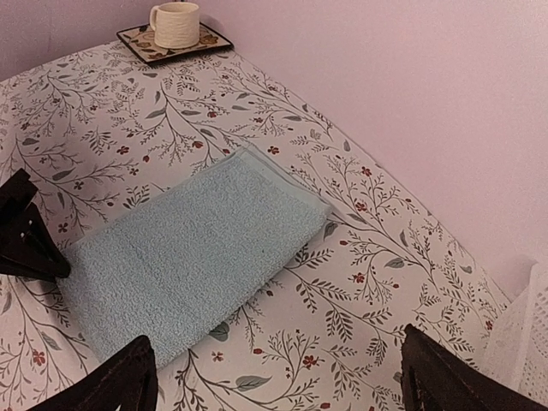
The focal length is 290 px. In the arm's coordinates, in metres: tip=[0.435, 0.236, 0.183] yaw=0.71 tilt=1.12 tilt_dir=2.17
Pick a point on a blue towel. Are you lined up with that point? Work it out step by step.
Blue towel: at (168, 271)
Spot straight below the gripper: (236, 381)
Offset right in the picture ≈ -0.074 m
Offset up in the picture ≈ 0.102 m
Picture right, in the arm's axes = (cos(yaw), sin(yaw)) = (cos(0.71), sin(0.71)) = (0.758, 0.652)
Picture up, in the arm's axes = (-sin(yaw), cos(yaw)) = (-0.652, 0.758)
Move = offset right · picture right + offset up · picture up = -0.074 · (0.758, 0.652) + 0.102 · (-0.652, 0.758) = (-0.123, 0.029) m
Target = tip + move = (0.435, 0.236) + (-0.123, 0.029) = (0.312, 0.265) m
Distance to move = √((-0.123)² + 0.029²) = 0.126 m
Lined up (within 0.02 m)? 0.126 ≥ 0.02, so no
